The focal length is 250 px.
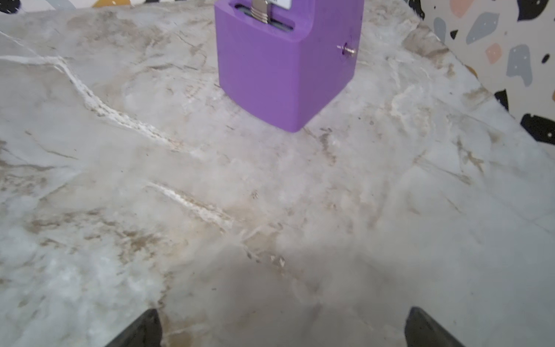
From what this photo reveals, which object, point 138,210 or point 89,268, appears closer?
point 89,268

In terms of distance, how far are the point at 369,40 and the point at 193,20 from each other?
208 mm

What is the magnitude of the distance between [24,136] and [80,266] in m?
0.13

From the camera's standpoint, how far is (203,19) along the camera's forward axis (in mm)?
307

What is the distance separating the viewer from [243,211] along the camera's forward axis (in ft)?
0.53

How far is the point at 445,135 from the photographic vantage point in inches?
7.75

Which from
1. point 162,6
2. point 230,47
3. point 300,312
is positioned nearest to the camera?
point 300,312

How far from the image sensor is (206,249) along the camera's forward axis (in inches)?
5.85

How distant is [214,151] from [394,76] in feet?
0.60

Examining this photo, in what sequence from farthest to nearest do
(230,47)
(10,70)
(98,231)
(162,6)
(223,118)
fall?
(162,6) > (10,70) > (223,118) > (230,47) > (98,231)

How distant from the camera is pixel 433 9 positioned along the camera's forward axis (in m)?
0.34

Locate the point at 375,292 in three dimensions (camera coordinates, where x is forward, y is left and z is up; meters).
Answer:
(0.133, -0.054, -0.061)

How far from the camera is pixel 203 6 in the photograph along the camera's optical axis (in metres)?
0.33

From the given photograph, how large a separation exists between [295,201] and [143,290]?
0.326ft

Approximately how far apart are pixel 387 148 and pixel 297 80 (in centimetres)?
8.4

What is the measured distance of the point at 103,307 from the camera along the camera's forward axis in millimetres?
133

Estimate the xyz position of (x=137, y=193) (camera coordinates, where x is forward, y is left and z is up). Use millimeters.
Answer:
(171, 95, -13)

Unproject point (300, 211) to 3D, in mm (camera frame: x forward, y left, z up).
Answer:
(162, -16, -23)

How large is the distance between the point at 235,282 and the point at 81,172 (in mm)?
138

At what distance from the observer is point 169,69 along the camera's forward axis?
0.25 meters

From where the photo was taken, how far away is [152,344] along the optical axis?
0.09 m

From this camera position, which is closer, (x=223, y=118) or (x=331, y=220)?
(x=331, y=220)

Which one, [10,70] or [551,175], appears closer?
[551,175]
